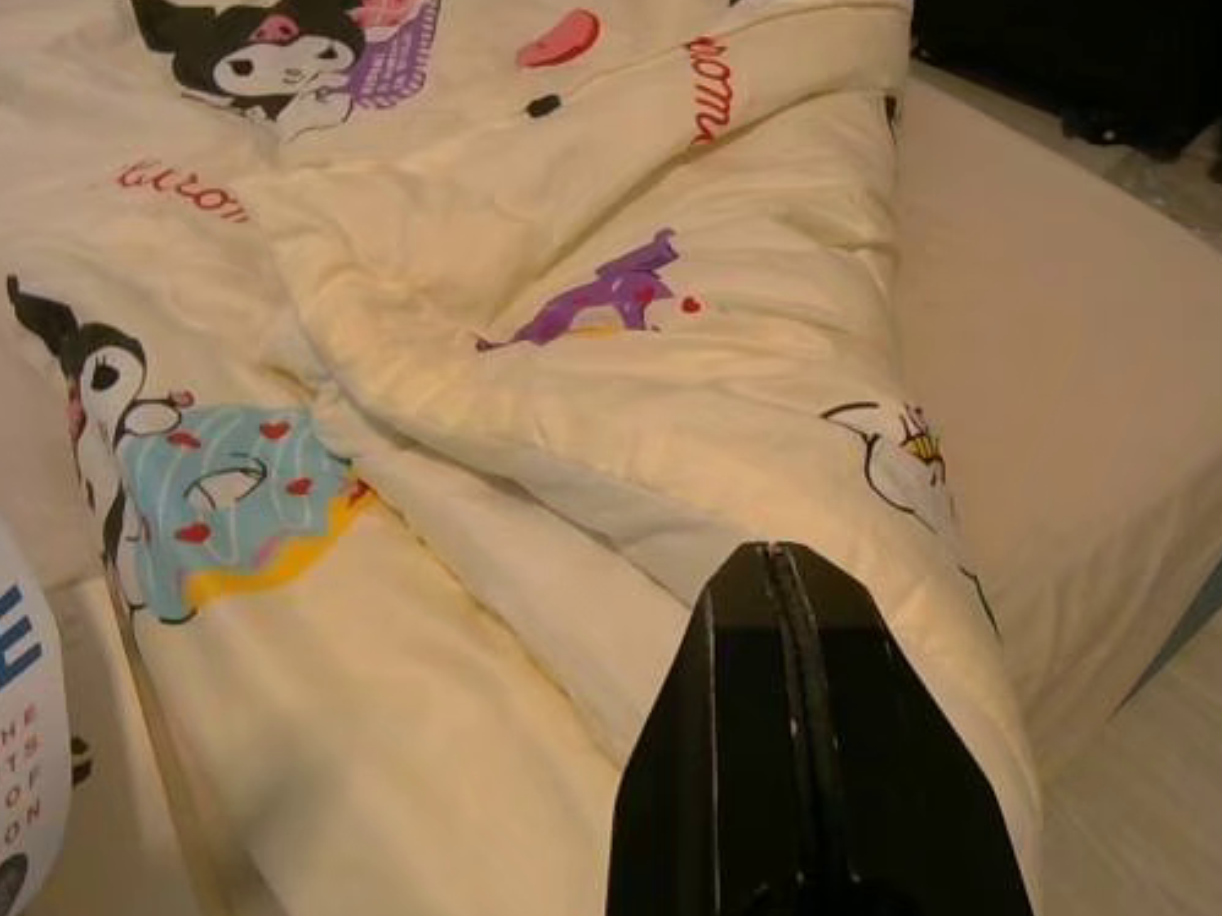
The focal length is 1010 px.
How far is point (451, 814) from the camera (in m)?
0.362
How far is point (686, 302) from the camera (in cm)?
44.8
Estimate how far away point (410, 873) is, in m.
0.355
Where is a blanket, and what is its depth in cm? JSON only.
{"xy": [432, 236], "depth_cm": 50.9}
